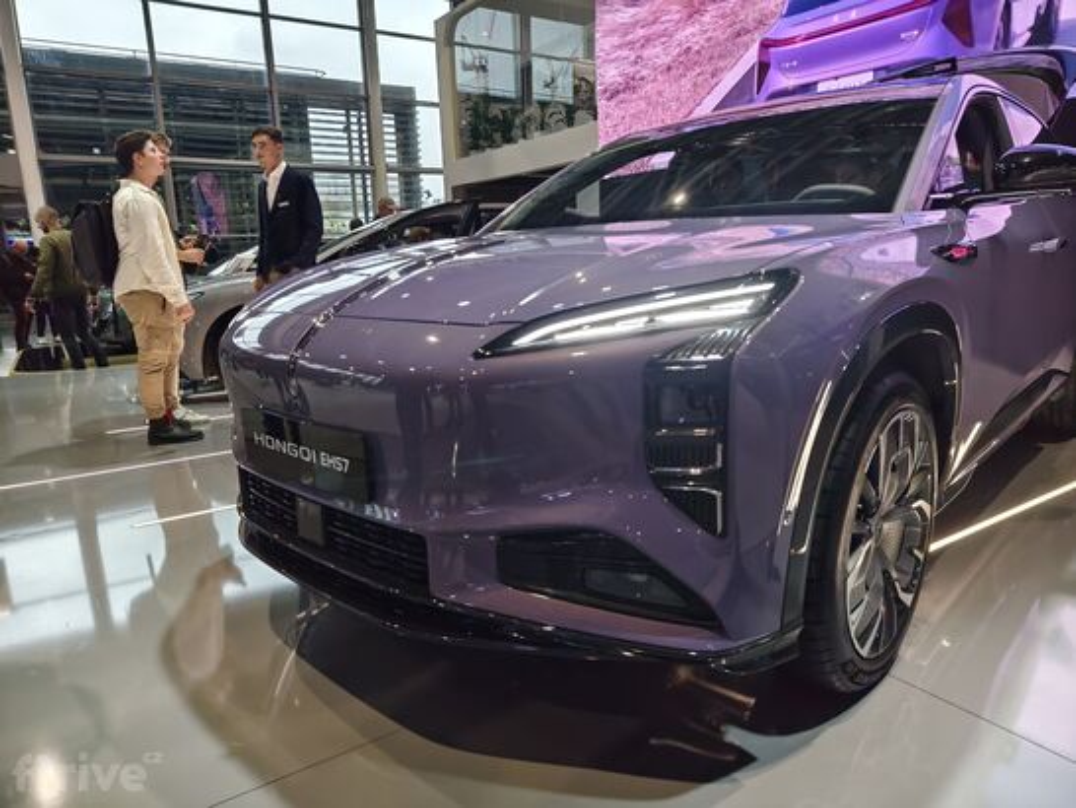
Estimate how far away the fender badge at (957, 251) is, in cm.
178.3
